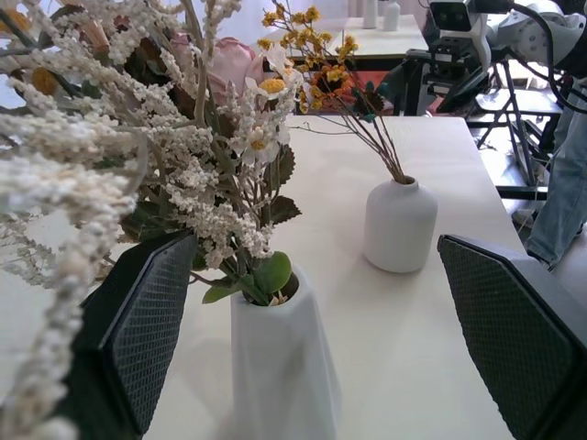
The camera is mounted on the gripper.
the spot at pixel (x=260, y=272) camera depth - 16.7 cm
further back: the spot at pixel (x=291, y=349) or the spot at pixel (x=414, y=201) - The spot at pixel (x=414, y=201)
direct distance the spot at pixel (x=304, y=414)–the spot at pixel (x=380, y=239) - 20.1 cm
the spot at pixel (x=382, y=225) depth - 35.7 cm
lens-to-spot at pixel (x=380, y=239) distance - 36.6 cm
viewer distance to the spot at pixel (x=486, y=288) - 7.8 cm
